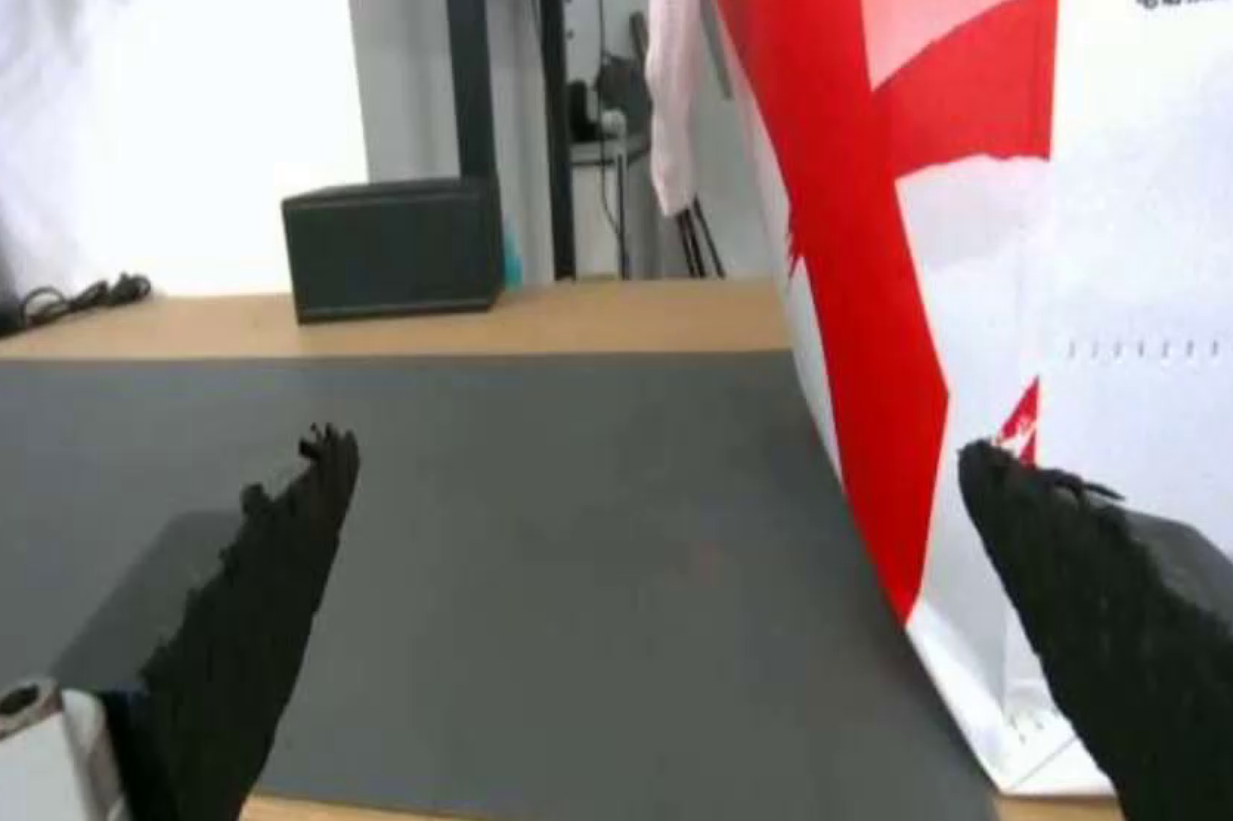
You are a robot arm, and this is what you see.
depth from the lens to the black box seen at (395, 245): 28.4 inches
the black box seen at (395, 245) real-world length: 8.4 inches
